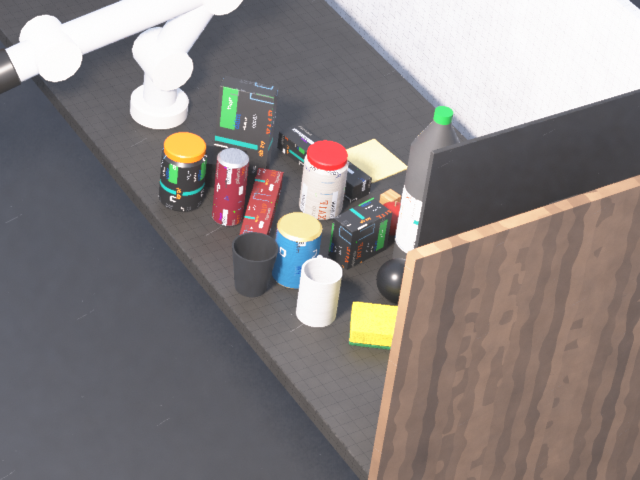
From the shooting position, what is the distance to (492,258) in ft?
9.59

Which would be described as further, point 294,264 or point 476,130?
point 476,130

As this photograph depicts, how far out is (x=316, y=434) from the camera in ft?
13.98

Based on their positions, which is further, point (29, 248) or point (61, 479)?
point (29, 248)

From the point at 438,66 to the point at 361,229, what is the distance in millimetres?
664

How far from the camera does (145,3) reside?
3.58 metres

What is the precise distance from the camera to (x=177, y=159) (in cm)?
350.2

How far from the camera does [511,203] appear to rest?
3.19 metres

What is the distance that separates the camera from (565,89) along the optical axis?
3.69 meters

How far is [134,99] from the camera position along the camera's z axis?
375.1 cm

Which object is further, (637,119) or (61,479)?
(61,479)

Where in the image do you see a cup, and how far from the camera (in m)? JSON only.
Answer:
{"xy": [253, 262], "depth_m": 3.361}

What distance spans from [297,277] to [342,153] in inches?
9.87

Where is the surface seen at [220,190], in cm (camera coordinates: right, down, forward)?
(-16.8, -8.3, 351.0)

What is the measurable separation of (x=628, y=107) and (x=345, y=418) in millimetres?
649

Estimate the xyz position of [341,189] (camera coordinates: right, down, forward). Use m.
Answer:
(0.037, -0.086, 3.567)

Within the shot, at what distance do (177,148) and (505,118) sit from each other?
0.69 m

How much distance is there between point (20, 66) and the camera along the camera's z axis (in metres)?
3.51
